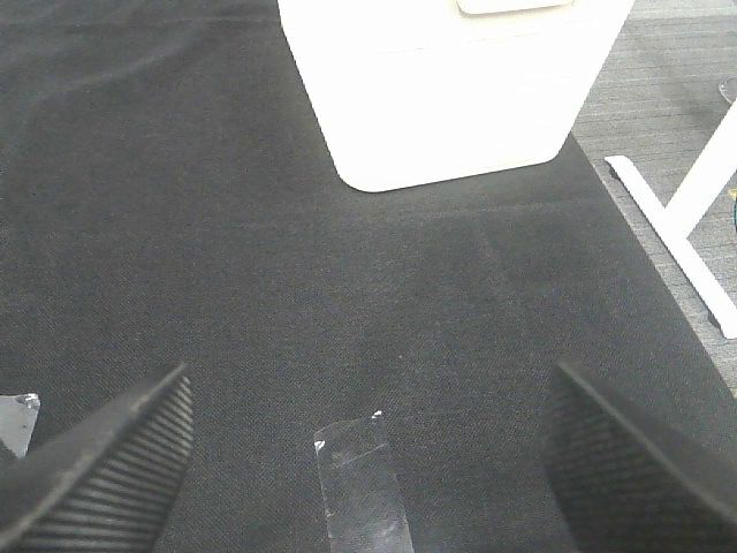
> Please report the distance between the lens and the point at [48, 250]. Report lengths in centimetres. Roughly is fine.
44
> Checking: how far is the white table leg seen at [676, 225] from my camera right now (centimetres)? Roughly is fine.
134
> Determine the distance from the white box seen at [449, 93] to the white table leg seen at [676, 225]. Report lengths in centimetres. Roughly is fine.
113
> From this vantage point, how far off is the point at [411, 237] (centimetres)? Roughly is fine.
47
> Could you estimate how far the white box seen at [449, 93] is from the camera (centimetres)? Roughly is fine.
42
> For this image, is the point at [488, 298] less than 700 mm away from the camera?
yes
